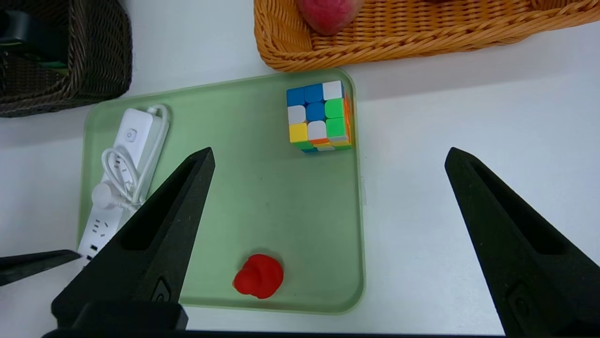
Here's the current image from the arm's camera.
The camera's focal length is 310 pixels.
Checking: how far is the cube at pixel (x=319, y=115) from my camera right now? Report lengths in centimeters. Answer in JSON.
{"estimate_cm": 29.4}
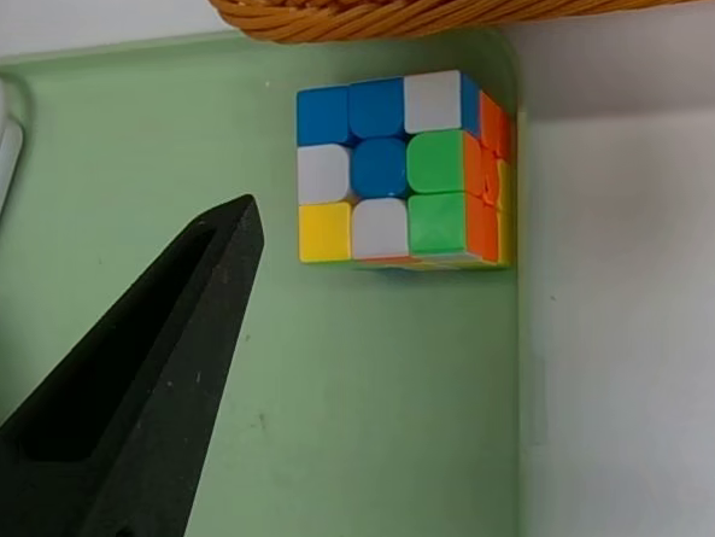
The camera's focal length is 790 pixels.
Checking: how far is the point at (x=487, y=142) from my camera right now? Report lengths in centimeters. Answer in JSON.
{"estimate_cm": 25.5}
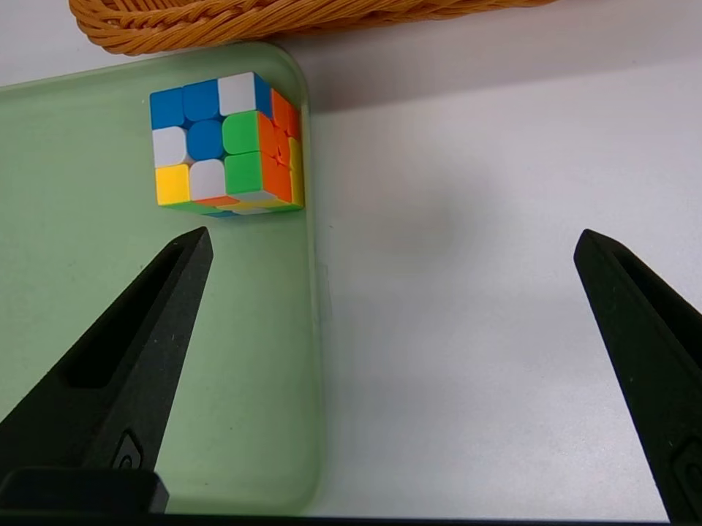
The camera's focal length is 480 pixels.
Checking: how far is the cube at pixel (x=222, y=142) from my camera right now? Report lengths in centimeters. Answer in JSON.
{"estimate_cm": 21.9}
